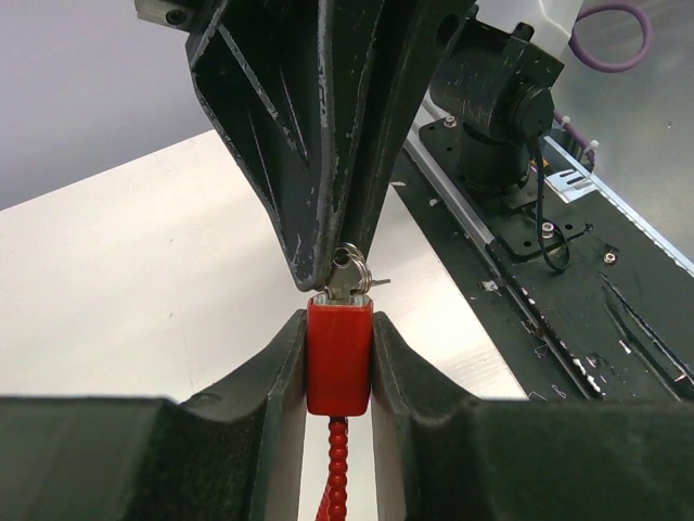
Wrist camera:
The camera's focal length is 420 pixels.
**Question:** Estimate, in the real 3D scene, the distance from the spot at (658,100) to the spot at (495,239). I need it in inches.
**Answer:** 10.3 in

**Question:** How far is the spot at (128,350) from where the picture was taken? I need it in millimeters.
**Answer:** 382 mm

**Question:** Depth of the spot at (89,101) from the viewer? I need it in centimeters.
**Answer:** 53.2 cm

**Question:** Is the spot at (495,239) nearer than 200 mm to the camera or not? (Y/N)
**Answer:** N

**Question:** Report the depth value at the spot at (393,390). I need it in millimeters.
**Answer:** 82 mm

